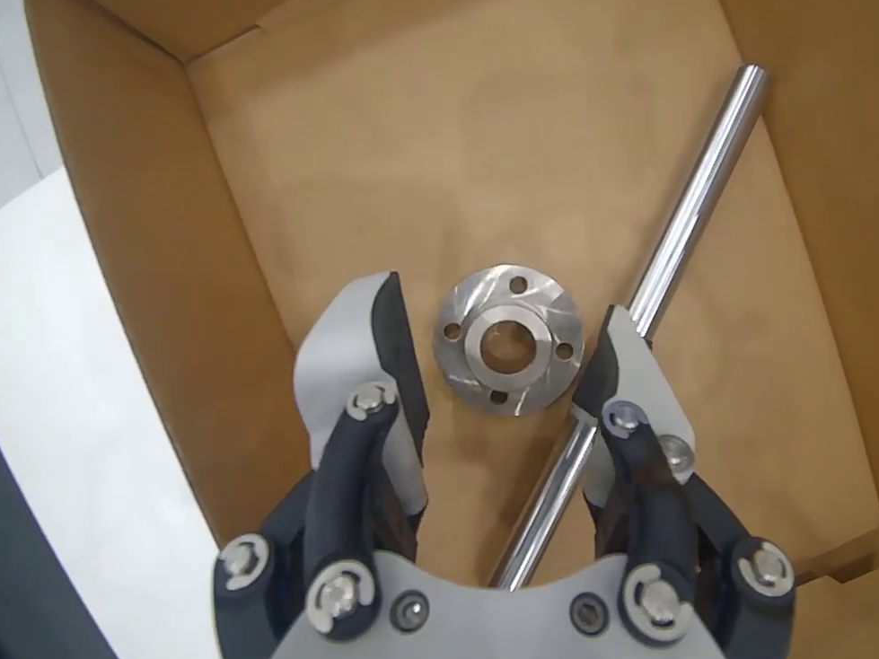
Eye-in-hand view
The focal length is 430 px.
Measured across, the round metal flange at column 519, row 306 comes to 5.5 cm.
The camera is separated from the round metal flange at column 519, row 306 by 15.5 cm.
